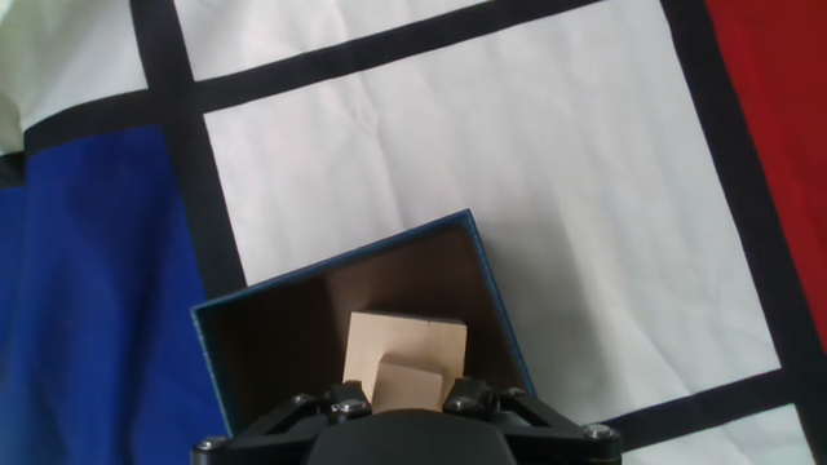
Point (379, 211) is 0 millimetres above the work surface.
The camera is 351 millimetres above the work surface.
